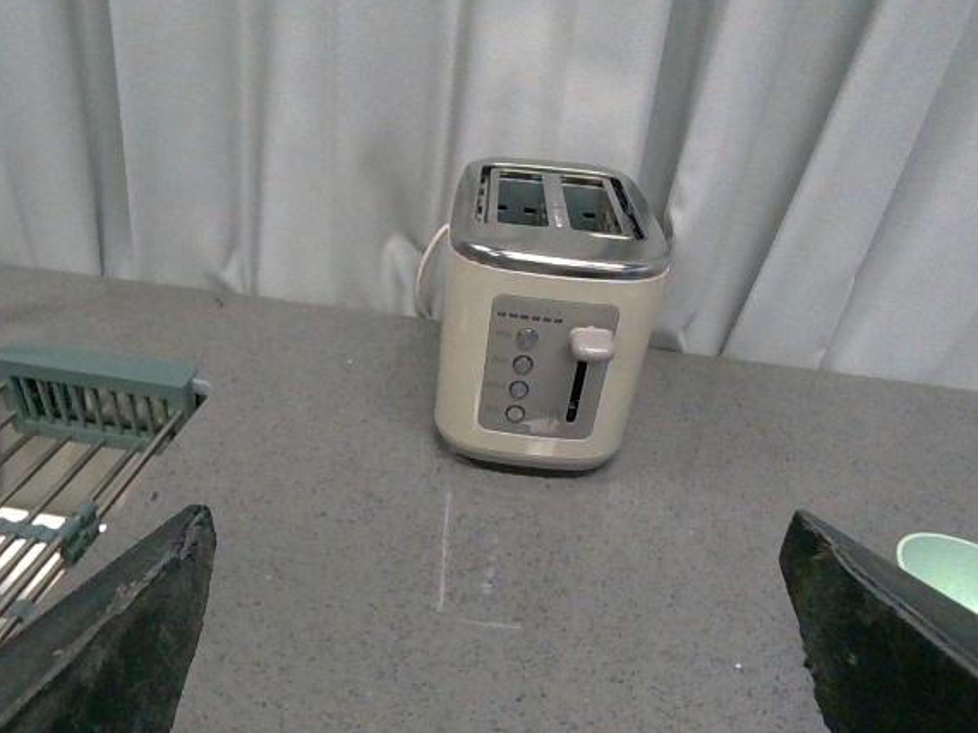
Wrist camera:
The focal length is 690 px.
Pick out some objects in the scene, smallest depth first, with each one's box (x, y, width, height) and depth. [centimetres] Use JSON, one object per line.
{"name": "light green bowl", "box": [896, 532, 82, 81], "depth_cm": 43.0}
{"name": "cream toaster", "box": [434, 160, 235, 310], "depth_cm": 43.4}

